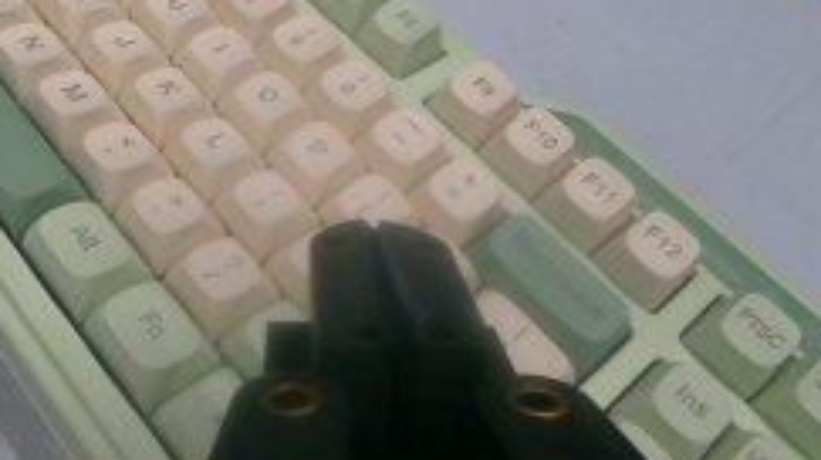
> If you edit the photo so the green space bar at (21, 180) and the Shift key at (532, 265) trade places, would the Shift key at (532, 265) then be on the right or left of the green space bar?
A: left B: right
A
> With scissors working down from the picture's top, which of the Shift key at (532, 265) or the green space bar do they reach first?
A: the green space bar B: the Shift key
A
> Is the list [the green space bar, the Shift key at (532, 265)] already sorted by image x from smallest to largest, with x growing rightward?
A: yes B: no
A
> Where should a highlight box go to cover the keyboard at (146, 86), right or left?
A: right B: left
B
